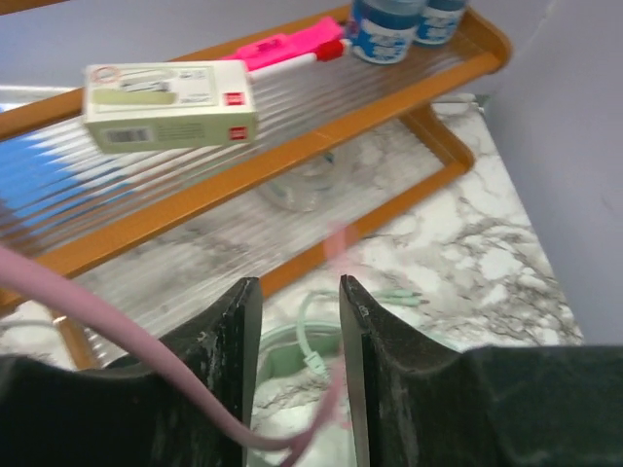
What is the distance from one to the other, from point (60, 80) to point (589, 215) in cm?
68.8

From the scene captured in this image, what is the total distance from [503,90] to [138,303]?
60.0 centimetres

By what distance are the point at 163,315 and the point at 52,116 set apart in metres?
0.200

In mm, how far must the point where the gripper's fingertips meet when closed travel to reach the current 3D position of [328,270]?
282

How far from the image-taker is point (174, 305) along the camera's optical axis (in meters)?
0.386

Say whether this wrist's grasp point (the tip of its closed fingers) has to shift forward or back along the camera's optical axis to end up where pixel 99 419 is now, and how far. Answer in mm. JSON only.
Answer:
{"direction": "back", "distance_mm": 104}

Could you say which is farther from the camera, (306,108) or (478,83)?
(478,83)

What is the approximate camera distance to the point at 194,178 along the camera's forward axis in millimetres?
275

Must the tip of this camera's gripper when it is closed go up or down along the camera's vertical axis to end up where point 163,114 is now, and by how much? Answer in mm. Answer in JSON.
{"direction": "up", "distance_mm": 102}

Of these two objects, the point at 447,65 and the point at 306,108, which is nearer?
the point at 306,108

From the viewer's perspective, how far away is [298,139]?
30.1 cm

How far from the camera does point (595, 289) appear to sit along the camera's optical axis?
45.3 cm

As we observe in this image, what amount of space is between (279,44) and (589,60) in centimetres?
38.0

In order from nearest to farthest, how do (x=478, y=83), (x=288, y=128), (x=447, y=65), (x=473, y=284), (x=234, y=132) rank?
(x=234, y=132), (x=288, y=128), (x=447, y=65), (x=473, y=284), (x=478, y=83)

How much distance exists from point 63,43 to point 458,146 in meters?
0.500

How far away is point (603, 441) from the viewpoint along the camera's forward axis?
0.093 feet

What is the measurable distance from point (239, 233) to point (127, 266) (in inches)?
4.82

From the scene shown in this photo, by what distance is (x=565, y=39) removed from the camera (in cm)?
48.2

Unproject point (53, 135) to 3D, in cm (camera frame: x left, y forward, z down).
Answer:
(20.0, 28.8, -7.7)

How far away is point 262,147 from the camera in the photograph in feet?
0.966

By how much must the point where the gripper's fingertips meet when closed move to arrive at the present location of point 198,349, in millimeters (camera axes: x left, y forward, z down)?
(18, -71, 4)

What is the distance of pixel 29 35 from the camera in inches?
17.02

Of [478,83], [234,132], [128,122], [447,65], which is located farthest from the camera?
[478,83]

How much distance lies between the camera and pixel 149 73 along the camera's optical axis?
0.884 ft

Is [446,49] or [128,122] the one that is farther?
[446,49]

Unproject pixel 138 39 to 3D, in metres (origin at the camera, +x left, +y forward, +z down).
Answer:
(0.212, 0.454, -0.237)

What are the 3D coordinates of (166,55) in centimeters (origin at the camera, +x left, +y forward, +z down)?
(18.8, 48.2, -23.0)
